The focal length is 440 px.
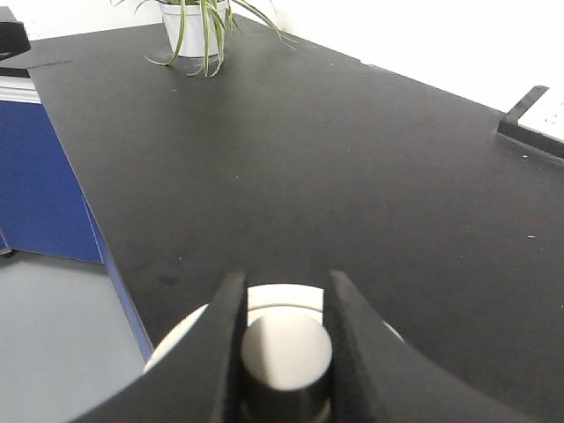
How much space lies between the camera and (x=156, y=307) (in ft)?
1.44

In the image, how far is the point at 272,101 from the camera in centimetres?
90.5

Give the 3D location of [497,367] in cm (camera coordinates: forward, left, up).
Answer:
(37.6, -18.2, -14.7)

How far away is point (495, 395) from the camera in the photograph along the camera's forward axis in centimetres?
35.6

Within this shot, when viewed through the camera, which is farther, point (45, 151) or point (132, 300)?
point (45, 151)

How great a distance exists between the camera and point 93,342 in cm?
132.2

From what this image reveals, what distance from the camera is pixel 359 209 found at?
1.891 feet

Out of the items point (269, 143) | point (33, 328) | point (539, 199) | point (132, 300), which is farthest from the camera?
point (33, 328)

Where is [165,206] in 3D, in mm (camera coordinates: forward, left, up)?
(588, 160, -13)

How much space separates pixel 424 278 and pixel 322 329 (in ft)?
1.29

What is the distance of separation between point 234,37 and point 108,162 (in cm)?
81.2

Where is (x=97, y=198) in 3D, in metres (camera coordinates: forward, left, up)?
(0.606, 0.259, -0.002)

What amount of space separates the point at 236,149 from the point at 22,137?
0.80m

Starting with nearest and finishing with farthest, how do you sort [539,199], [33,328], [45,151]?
1. [539,199]
2. [45,151]
3. [33,328]

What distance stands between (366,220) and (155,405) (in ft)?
1.66

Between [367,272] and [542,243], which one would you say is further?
[542,243]

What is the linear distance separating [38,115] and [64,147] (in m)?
0.52

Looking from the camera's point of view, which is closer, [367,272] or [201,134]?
[367,272]

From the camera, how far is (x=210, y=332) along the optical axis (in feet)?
0.29

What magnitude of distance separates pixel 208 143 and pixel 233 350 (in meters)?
0.69

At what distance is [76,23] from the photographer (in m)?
1.37

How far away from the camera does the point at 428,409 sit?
64 millimetres

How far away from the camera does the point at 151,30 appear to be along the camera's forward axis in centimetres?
144.6
